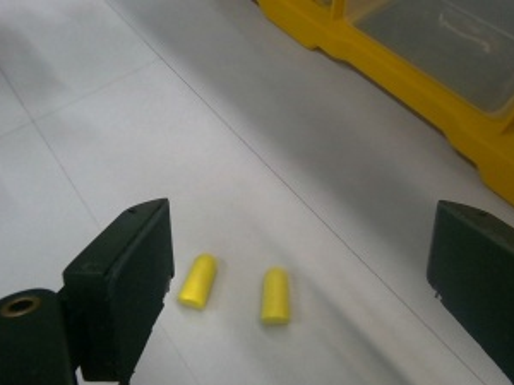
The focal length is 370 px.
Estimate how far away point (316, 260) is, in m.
0.18
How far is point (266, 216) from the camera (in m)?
0.20
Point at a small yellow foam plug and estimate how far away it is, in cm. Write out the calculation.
Location: (199, 278)
Endpoints: (190, 306), (208, 253)
Size in the image = sqrt((208 - 190)^2 + (306 - 253)^2) = 56 px
Physical size: about 2.5 cm
Depth = focal length * physical size / size in the image = 370 * 2.5 / 56 = 16.5 cm
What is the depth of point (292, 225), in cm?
19.2
